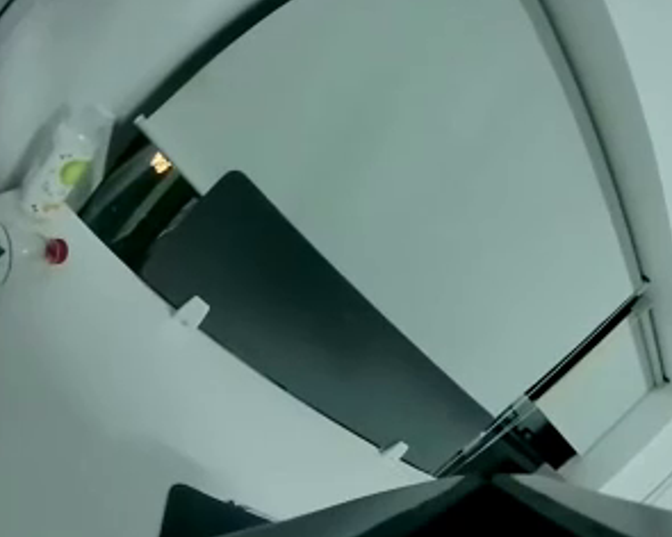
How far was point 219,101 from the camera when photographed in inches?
26.13

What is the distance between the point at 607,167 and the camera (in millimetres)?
754

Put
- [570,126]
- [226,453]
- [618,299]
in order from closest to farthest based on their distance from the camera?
[226,453] → [570,126] → [618,299]

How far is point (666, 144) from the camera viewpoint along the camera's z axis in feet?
1.912

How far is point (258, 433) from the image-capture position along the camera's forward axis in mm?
535

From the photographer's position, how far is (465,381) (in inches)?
36.89

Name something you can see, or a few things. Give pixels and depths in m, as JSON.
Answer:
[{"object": "large framed pane", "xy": [415, 162], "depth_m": 0.726}]

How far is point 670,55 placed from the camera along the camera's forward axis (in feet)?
1.677

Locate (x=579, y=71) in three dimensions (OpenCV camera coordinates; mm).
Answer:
(551, -528, 666)

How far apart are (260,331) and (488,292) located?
57.1cm

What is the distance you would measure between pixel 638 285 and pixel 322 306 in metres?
1.113

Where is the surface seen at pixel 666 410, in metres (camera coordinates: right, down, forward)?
(1.575, 0.707, 1.070)

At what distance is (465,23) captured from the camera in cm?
63.4

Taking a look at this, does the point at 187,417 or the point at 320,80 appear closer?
the point at 187,417

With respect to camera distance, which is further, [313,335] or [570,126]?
[570,126]

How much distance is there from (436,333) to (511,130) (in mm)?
545

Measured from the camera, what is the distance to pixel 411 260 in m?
0.799

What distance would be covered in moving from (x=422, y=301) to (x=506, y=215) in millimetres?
306
